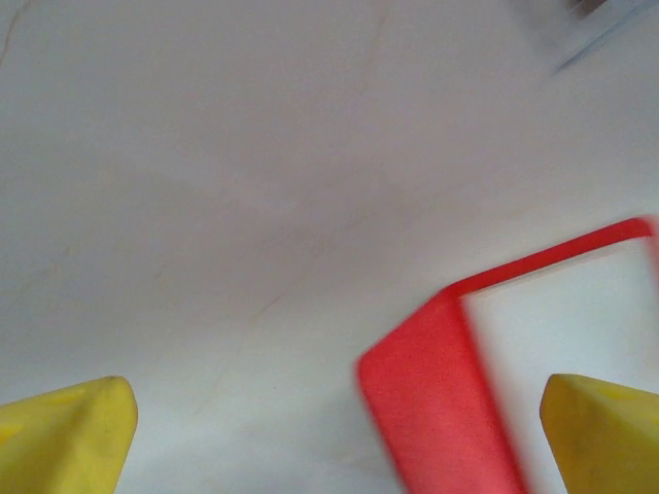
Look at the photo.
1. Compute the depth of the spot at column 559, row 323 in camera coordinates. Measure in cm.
16.5 cm
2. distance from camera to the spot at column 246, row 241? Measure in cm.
17.1 cm
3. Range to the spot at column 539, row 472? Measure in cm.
16.7 cm
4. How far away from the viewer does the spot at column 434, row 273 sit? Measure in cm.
16.8 cm
